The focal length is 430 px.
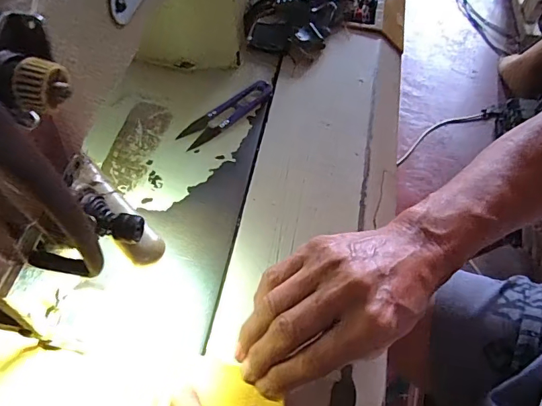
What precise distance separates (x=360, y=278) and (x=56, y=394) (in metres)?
0.195

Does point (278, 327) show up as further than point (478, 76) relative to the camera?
No

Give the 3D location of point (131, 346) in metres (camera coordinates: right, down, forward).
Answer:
(-0.090, 0.093, 0.288)

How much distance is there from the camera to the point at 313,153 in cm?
37.2

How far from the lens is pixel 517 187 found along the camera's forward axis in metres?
0.311

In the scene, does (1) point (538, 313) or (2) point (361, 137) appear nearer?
(2) point (361, 137)

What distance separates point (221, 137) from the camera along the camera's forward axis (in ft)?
1.228

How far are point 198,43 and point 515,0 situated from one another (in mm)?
1762

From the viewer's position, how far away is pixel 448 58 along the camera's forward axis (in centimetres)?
160.8

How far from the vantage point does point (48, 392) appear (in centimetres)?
27.0

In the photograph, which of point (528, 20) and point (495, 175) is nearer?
point (495, 175)

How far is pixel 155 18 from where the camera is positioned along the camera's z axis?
37.0 centimetres

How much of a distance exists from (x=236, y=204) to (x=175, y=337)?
108mm

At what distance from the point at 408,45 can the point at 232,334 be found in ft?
5.285

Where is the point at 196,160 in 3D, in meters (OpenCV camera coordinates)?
(-0.063, -0.037, 0.364)

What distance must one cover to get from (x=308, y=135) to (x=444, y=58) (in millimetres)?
1469

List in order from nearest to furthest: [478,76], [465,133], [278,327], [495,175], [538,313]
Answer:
[278,327] → [495,175] → [538,313] → [465,133] → [478,76]

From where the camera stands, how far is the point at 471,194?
30.4 cm

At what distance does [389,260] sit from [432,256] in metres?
0.039

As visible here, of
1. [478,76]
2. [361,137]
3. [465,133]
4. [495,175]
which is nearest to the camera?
[495,175]

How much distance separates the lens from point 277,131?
38.1 centimetres

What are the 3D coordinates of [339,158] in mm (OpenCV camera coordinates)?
(60, -39, 370)

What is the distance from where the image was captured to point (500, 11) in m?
1.735
